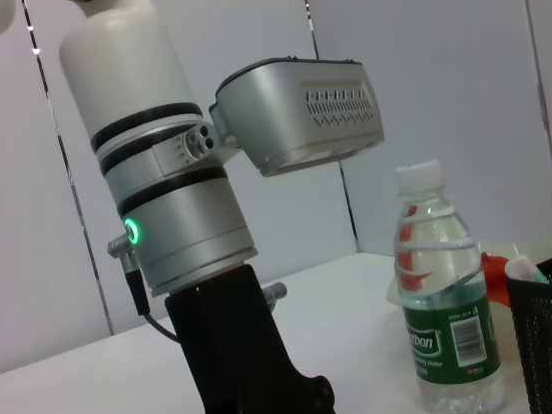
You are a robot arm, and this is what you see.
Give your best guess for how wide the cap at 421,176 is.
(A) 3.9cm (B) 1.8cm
B

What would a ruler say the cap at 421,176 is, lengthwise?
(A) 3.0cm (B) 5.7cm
A

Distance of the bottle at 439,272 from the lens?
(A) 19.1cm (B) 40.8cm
B

